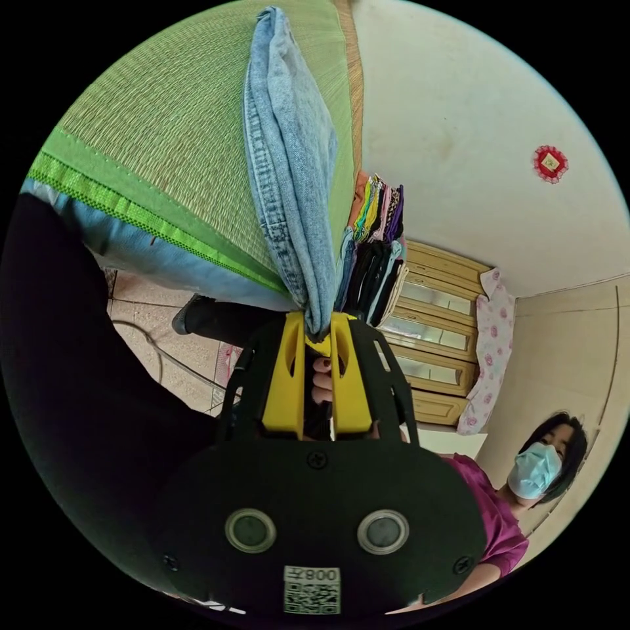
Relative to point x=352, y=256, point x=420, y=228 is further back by 2.8 ft.
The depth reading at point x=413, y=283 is 8.8 ft.
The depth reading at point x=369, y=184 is 4.8 ft.
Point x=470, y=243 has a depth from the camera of 6.9 ft.
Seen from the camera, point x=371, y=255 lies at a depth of 4.7 ft.
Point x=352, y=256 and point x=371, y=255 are 0.5 ft apart.
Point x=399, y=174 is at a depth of 4.9 ft.
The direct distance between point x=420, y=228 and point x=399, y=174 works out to 3.5 ft.
